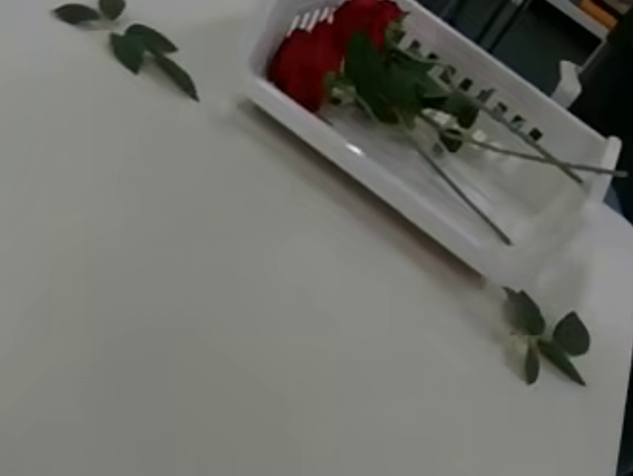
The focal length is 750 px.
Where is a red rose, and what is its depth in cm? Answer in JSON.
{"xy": [303, 65], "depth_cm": 73.7}
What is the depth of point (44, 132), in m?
0.583
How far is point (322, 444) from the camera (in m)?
0.493
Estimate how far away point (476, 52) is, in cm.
85.6
